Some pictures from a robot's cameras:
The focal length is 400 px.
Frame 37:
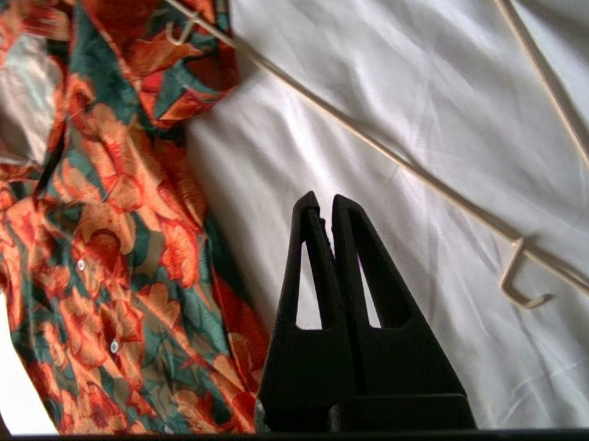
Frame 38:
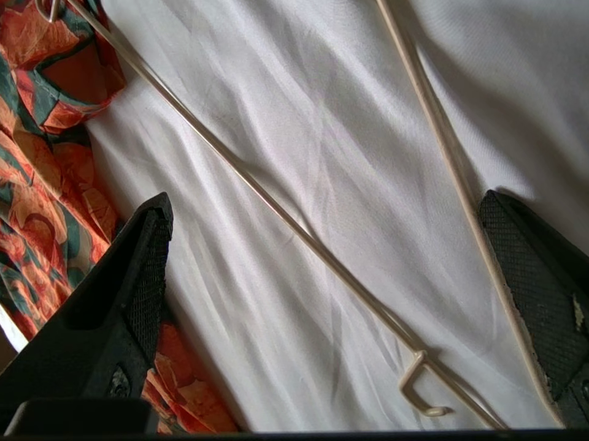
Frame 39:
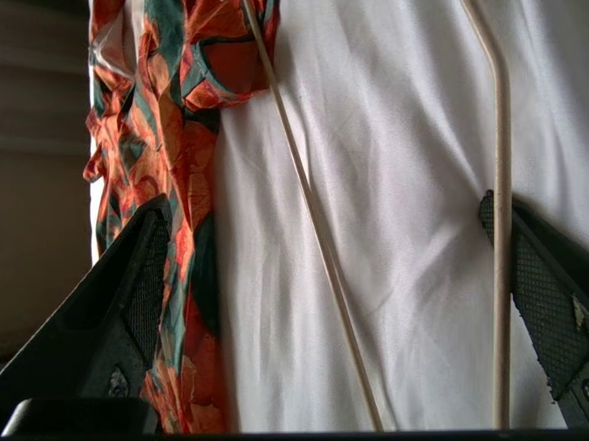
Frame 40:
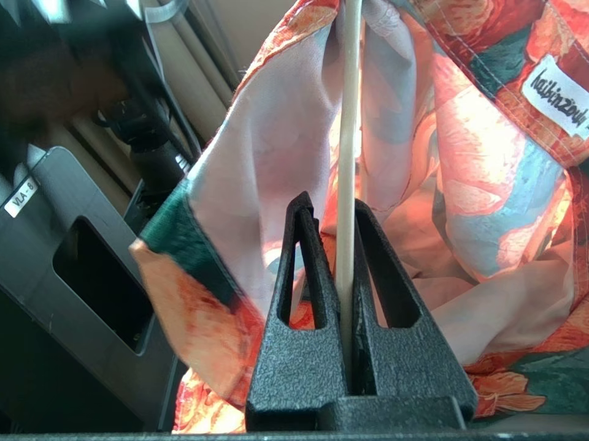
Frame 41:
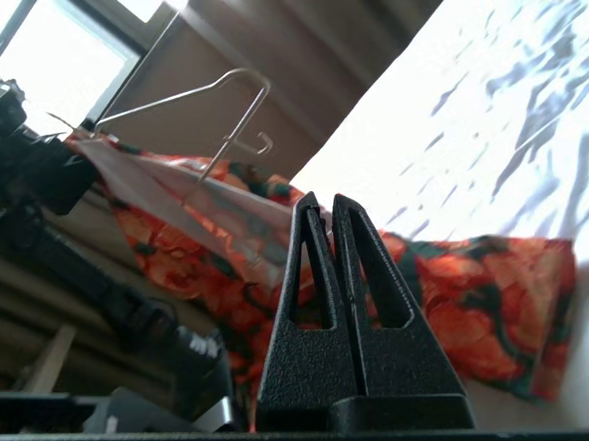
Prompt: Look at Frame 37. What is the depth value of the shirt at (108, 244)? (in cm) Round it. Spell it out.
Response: forty-two centimetres

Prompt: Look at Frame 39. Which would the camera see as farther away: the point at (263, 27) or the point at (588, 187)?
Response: the point at (263, 27)

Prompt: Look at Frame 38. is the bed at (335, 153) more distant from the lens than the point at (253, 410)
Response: no

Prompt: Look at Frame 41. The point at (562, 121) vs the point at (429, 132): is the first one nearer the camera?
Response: yes

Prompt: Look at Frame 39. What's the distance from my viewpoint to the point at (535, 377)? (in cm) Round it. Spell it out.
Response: eleven centimetres

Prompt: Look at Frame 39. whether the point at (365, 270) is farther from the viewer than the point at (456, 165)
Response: yes

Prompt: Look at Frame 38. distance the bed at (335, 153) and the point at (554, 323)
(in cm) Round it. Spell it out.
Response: ten centimetres

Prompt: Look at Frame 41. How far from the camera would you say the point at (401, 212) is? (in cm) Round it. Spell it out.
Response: sixty centimetres

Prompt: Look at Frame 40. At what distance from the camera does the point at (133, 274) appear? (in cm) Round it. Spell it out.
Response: forty-two centimetres

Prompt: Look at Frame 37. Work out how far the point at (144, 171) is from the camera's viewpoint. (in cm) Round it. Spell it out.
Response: thirty-three centimetres

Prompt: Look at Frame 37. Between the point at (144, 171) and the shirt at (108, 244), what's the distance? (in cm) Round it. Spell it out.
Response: thirteen centimetres

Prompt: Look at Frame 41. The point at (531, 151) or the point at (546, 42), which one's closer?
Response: the point at (531, 151)

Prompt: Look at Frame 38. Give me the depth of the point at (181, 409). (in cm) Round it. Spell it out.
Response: thirty-three centimetres

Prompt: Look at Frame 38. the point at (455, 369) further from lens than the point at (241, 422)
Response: no

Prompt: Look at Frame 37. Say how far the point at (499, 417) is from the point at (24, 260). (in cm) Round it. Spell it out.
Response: sixty centimetres

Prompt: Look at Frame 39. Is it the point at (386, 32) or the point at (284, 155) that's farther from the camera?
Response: the point at (284, 155)

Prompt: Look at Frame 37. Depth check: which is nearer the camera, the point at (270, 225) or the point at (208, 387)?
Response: the point at (270, 225)

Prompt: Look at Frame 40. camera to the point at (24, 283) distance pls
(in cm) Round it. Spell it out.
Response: twenty-nine centimetres

